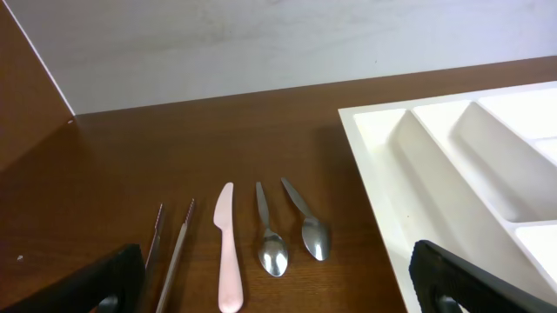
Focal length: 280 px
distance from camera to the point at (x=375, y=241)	278 millimetres
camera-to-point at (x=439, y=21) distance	526 millimetres
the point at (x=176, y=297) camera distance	259 millimetres
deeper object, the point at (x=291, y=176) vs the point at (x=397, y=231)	The point at (x=291, y=176)
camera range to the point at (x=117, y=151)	494 millimetres
